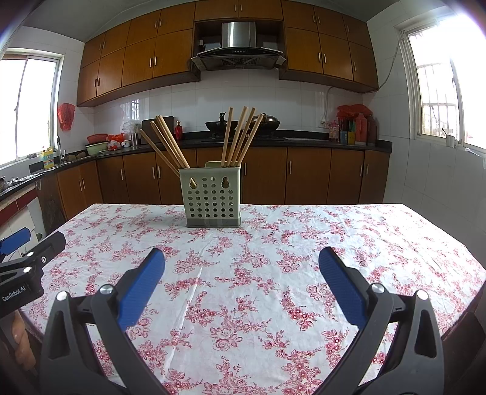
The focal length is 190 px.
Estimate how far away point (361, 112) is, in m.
1.529
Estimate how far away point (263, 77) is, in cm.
173.7
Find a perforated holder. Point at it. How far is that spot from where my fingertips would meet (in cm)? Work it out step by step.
Where the fingertips would meet: pixel (243, 249), depth ≈ 12.9 cm
Perforated holder: pixel (211, 200), depth ≈ 40.0 cm
Forward = object depth - fingertip depth = 40.0 - 12.9 = 27.1 cm
Right of the fingertips ≈ -6.7 cm
Down from the fingertips ≈ -3.1 cm
Distance = sqrt(forward^2 + right^2 + down^2) = sqrt(27.1^2 + (-6.7)^2 + (-3.1)^2) = 28.1 cm
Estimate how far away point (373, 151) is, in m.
1.436
